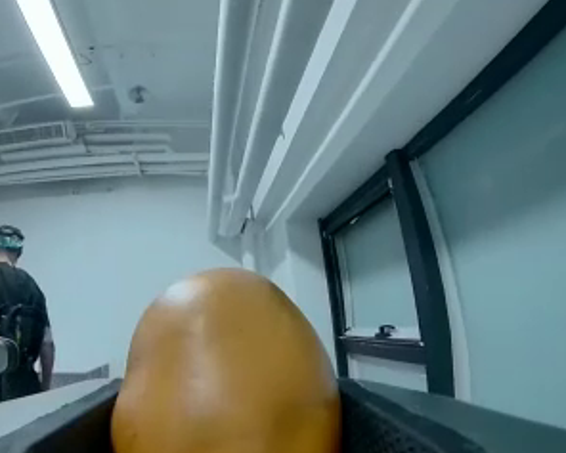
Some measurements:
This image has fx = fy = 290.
1. Estimate depth: the spot at pixel (90, 195).
roughly 293 centimetres
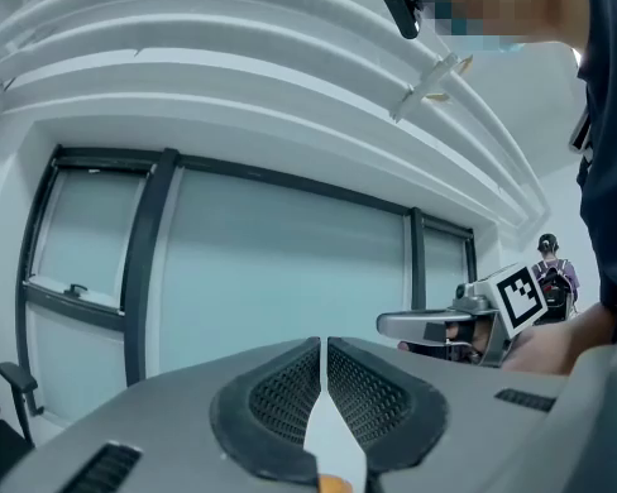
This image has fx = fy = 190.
2. Estimate depth: the spot at pixel (178, 233).
roughly 93 centimetres
